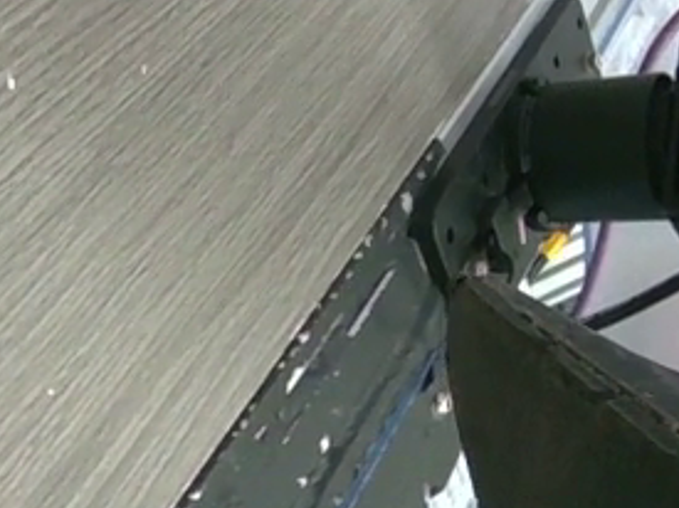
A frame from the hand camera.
The distance from the camera to point 438,393 is 427mm.
In the real scene, point 551,450 and point 438,393 are separated by 313mm, point to point.
Point 371,417 has a depth from the camera of 394mm.
Point 532,390 lies at a distance from point 455,48 of about 351mm.
Relative to the camera, point 532,390 sits at a depth of 121mm.
Looking at point 455,48 and point 601,57, the camera sits closer to point 455,48.
Point 601,57 and point 371,417 are 286mm apart.
Of point 129,395 and point 551,450, the more distant from the viewpoint is point 129,395.
